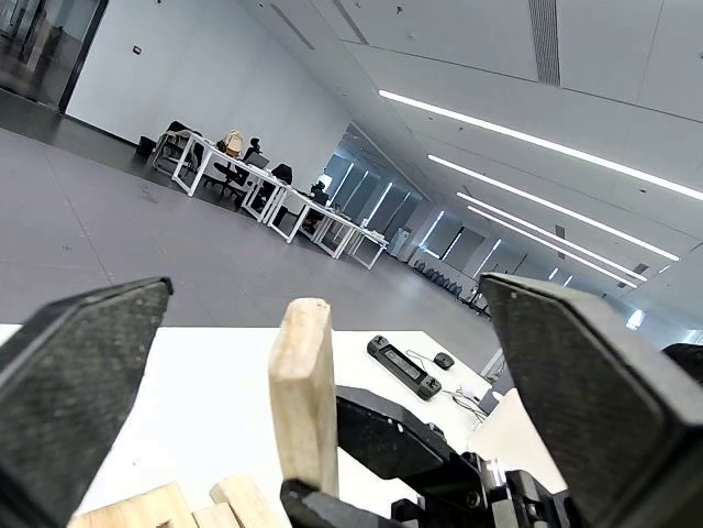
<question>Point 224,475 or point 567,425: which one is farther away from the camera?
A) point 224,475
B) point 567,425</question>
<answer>A</answer>
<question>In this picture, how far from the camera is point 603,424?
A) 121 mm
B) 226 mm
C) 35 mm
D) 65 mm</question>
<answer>D</answer>
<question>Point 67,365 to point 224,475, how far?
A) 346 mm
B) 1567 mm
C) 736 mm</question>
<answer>A</answer>
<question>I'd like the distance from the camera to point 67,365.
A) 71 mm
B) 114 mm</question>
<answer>A</answer>
